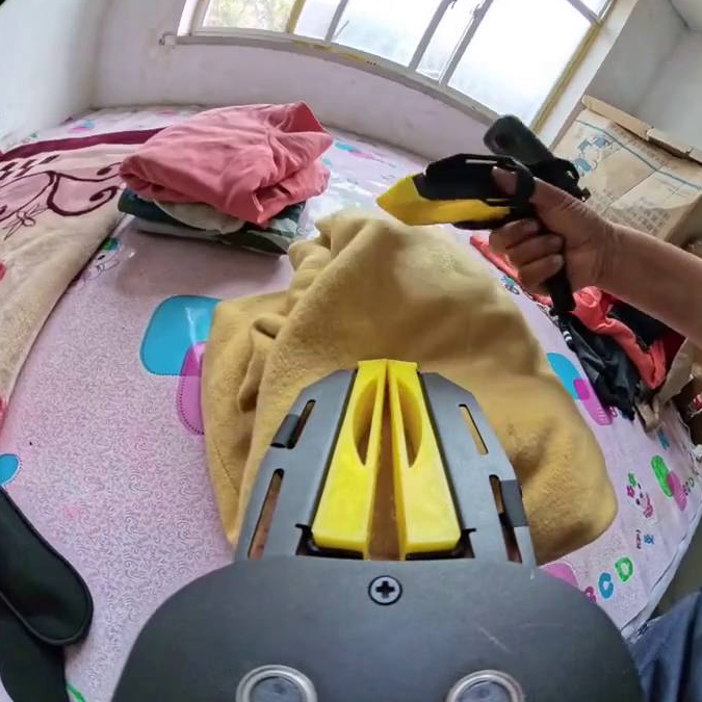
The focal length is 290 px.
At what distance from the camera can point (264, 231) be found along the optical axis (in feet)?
1.32

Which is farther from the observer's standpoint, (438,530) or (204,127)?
(204,127)

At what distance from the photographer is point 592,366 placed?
55.7cm

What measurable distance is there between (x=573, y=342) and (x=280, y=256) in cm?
70.5

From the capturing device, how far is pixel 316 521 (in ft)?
0.21

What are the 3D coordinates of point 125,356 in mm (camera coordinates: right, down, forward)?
(-250, 2, 271)

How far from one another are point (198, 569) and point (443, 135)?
6.953ft

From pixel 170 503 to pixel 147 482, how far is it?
0.03m

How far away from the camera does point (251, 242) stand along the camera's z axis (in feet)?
1.36

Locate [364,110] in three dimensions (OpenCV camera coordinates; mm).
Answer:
(49, -1394, 1377)

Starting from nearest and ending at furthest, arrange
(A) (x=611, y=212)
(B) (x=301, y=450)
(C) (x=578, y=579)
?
(B) (x=301, y=450)
(C) (x=578, y=579)
(A) (x=611, y=212)

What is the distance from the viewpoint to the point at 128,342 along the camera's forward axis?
28.1 centimetres

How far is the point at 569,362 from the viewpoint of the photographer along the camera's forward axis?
558 mm

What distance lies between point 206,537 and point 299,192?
17.87 inches

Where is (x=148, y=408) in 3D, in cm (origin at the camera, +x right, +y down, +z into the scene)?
(-20.0, 5.3, 24.6)

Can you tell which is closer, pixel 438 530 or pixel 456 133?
pixel 438 530

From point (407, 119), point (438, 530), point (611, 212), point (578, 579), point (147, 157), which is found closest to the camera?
point (438, 530)

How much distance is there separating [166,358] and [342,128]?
1.77m

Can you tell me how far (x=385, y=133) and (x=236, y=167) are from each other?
1.60 meters

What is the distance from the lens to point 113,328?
0.28 meters

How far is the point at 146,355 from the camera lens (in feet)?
0.91

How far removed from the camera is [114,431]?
0.22 m

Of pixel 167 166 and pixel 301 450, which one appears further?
pixel 167 166
